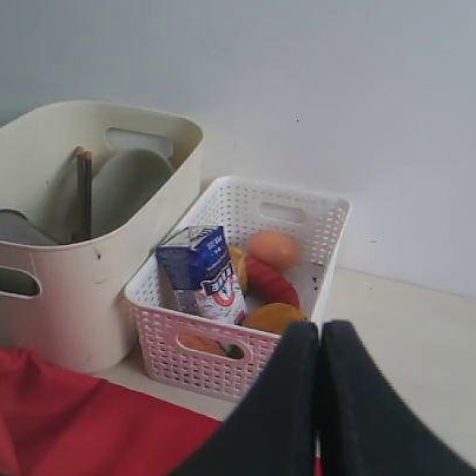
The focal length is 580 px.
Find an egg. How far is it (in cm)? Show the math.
Pixel: (272, 248)
Endpoints: (251, 236), (298, 260)
Span in pixels = √((298 - 251)² + (260 - 236)²) = 53 px
Real span ≈ 5.7 cm
Distance from the camera = focal length × real span / span in pixels = 580 × 5.7 / 53 = 62.4 cm
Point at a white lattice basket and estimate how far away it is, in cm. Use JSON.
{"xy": [245, 206], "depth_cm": 62.9}
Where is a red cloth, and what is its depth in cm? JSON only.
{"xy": [86, 442], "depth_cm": 42.8}
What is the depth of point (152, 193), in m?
0.621
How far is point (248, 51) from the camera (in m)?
0.550
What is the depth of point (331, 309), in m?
0.583
